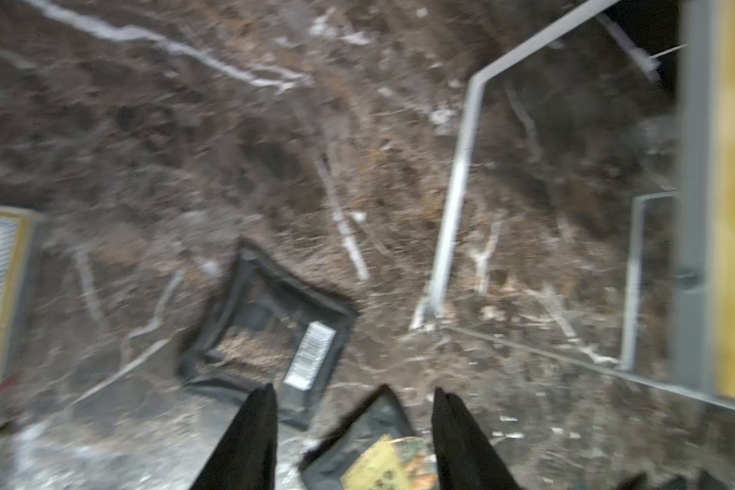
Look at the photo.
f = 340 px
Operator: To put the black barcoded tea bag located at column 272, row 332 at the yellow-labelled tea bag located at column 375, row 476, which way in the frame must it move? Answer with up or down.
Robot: down
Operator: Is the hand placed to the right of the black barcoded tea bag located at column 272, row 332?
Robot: Yes.
